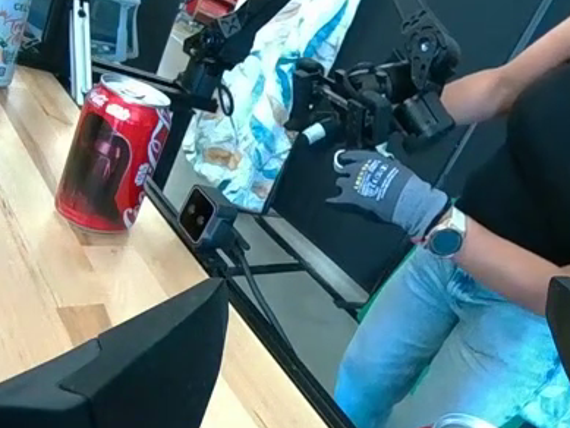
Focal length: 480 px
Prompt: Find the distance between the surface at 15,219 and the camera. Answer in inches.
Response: 15.8 in

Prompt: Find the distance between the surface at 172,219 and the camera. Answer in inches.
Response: 19.7 in

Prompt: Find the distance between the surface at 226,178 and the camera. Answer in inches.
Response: 98.6 in

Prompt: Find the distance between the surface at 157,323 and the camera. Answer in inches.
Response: 3.3 in

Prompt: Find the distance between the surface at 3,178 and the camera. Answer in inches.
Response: 17.5 in

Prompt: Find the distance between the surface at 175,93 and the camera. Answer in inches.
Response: 33.8 in

